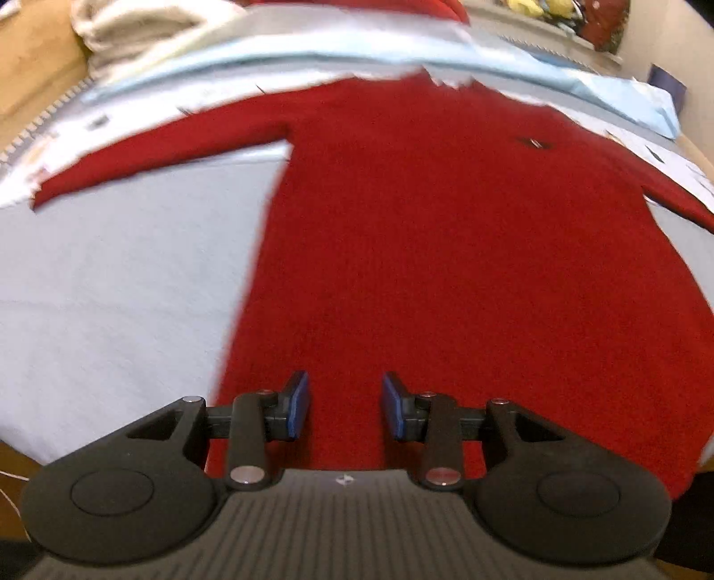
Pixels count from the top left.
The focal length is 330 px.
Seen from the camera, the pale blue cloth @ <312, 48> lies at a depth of 57.8 centimetres.
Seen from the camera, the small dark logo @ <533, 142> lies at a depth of 37.7 centimetres.
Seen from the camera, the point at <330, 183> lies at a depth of 28.9 centimetres.
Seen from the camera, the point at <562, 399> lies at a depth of 18.3 centimetres.
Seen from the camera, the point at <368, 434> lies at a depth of 16.5 centimetres.
